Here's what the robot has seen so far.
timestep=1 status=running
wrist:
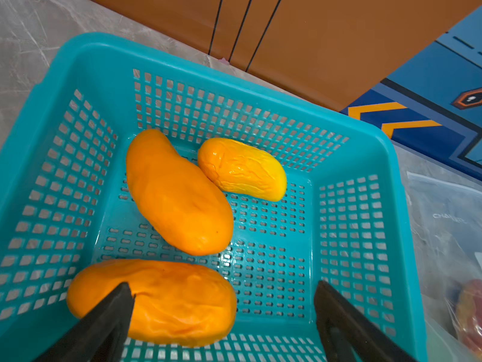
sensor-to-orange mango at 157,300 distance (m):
0.161
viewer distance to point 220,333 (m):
0.180
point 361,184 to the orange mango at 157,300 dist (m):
0.255
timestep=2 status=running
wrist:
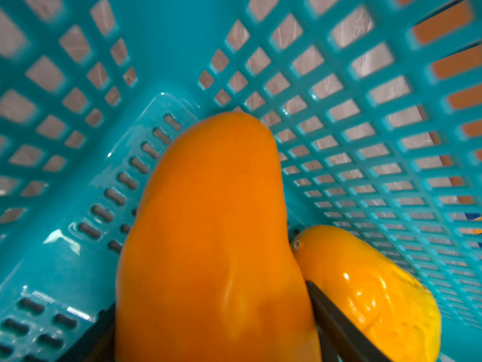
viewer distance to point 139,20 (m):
0.063
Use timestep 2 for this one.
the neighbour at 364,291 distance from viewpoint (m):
0.097
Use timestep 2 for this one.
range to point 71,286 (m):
0.087
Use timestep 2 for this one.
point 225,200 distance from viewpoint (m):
0.059
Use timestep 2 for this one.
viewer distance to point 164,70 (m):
0.088
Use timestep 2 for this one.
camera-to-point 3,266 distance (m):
0.076
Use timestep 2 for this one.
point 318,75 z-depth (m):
0.068
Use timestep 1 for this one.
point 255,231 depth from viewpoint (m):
0.275
